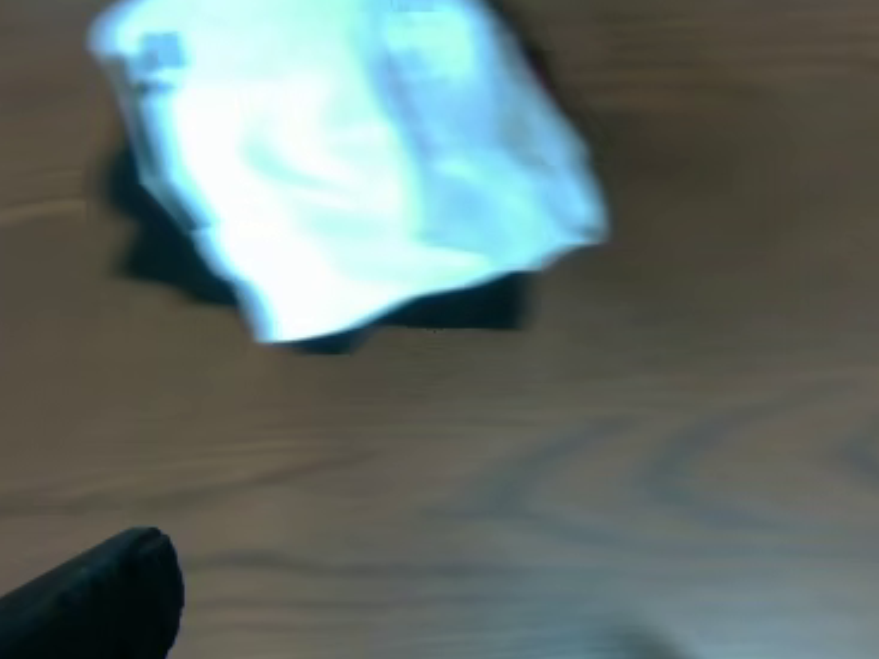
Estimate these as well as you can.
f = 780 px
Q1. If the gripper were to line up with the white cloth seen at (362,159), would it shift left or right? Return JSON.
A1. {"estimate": "left"}

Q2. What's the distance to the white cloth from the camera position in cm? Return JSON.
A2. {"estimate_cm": 35.6}

